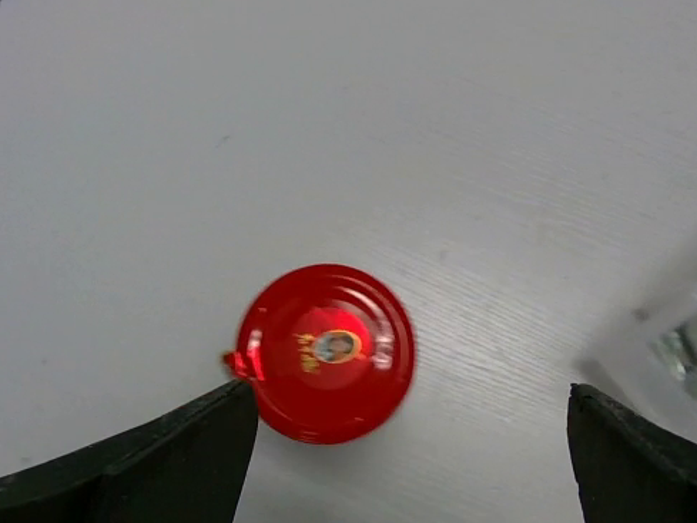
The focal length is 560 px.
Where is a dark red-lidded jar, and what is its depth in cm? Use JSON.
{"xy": [324, 351], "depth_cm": 19.7}
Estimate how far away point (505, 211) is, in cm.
35.6
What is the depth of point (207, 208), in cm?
34.2
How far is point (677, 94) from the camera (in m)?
0.378
